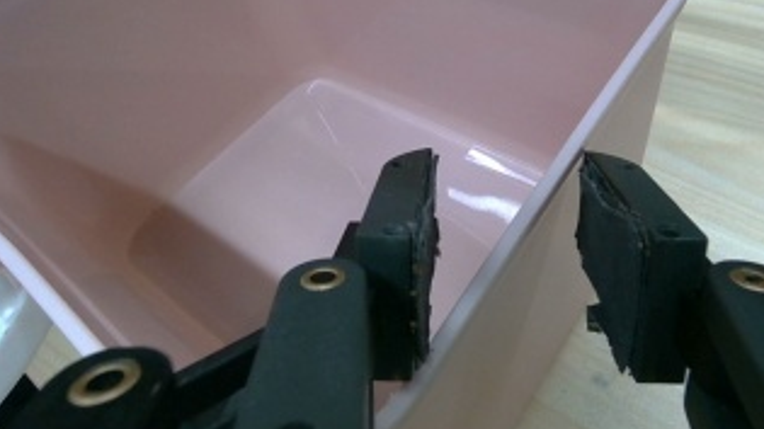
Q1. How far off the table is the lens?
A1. 20.6 cm

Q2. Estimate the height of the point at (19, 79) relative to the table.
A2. 9.4 cm

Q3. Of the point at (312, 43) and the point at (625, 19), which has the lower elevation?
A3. the point at (312, 43)

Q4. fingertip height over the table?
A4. 11.4 cm

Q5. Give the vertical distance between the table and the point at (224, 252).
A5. 0.0 cm

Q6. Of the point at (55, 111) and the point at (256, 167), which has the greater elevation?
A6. the point at (55, 111)

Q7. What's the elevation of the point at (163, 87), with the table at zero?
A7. 5.5 cm

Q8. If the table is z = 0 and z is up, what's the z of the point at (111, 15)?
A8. 9.5 cm

